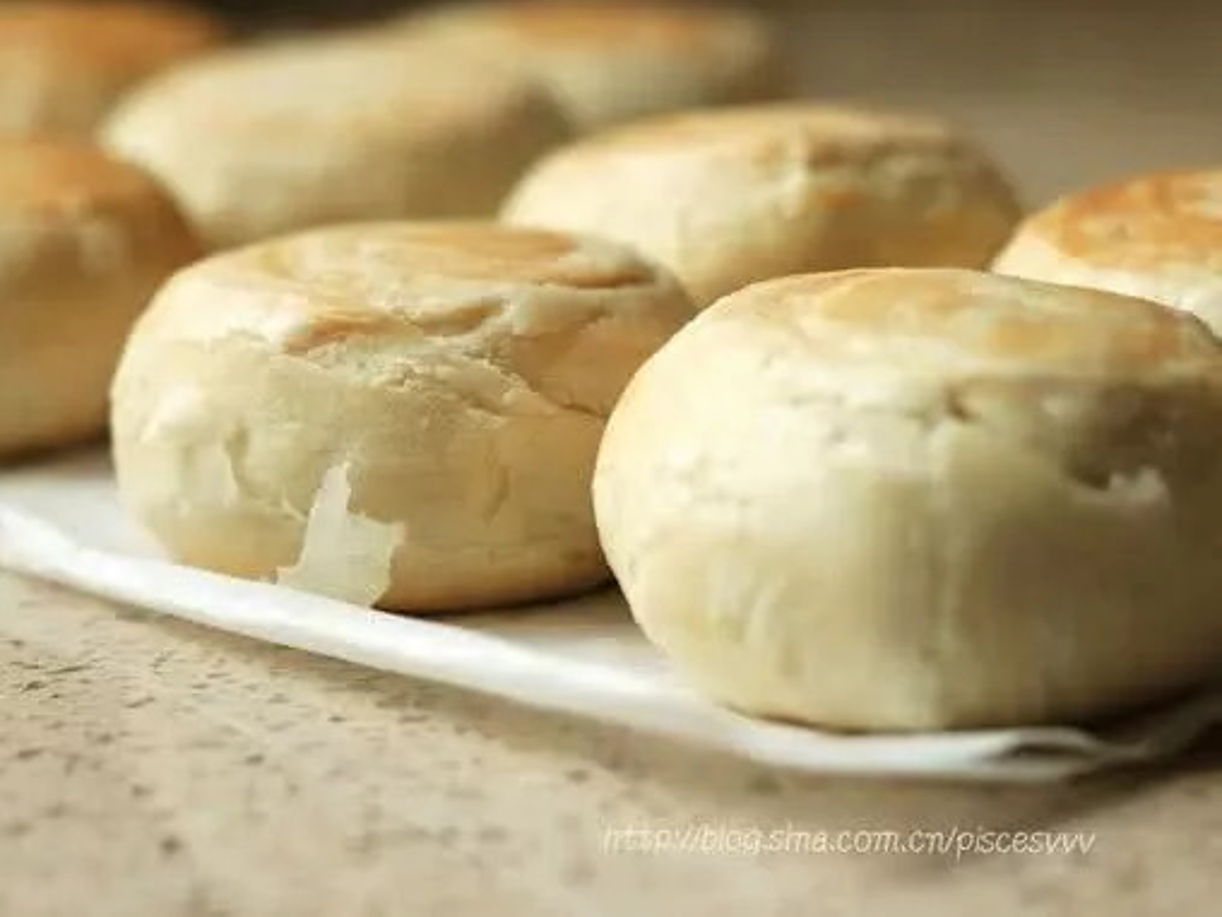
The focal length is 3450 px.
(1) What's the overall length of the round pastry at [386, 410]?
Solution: 6.0 centimetres, roughly.
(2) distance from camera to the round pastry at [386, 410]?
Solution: Estimated at 34.7 centimetres.
